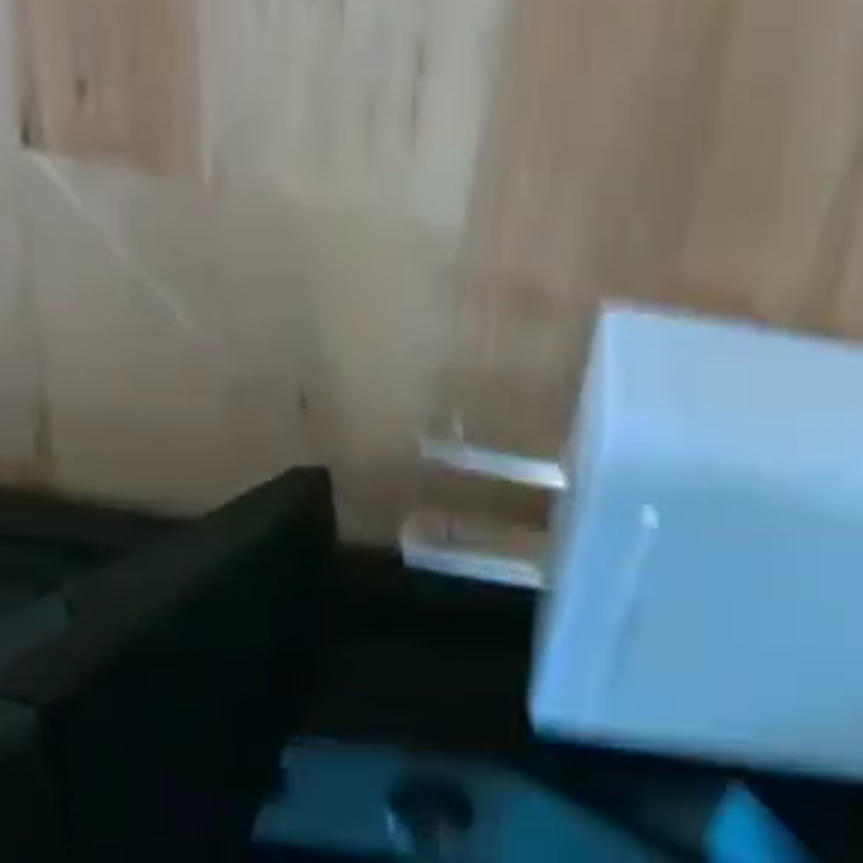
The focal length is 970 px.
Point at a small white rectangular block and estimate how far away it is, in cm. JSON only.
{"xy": [834, 524], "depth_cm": 7.7}
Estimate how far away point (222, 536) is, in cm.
8.4
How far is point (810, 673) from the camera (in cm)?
8.5
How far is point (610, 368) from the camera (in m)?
0.08
